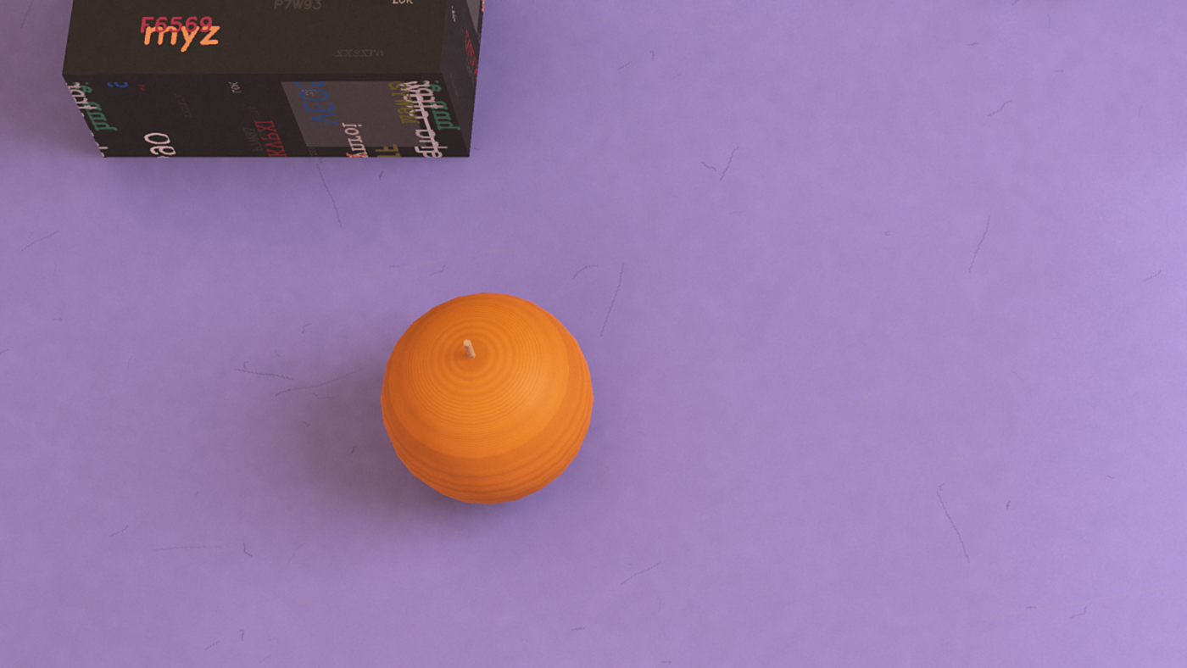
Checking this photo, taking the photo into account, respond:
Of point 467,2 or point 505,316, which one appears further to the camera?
point 467,2

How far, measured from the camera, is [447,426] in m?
1.30

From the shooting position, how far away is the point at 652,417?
1366mm

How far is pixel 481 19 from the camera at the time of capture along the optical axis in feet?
4.74

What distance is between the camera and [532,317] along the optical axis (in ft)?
4.34

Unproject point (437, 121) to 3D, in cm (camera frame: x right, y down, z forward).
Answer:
(-5.8, -7.9, 140.0)

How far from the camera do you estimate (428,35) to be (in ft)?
4.51

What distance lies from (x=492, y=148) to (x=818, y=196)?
12.6 cm

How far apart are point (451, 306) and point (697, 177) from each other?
0.13 metres

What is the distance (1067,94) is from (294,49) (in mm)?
287

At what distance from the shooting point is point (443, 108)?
4.563ft

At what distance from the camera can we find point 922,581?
132.4 centimetres

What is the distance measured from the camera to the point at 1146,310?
4.459ft

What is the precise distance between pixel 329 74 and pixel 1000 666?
324 mm

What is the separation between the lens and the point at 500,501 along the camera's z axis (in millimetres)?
1332

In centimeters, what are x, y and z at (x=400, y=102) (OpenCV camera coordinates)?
(-7.1, -8.5, 138.9)

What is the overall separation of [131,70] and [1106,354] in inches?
14.57

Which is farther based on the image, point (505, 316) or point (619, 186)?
point (619, 186)

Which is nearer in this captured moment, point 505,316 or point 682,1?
point 505,316

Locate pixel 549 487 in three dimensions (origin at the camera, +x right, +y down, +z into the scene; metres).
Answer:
(-0.016, 0.055, 1.358)

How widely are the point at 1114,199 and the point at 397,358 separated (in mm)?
272
